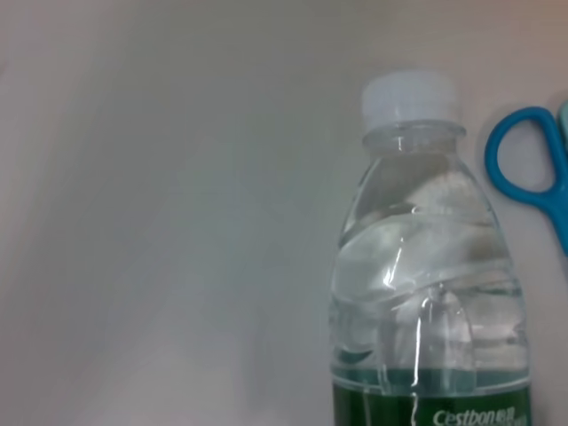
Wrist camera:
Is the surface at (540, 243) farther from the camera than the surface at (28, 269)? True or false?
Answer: false
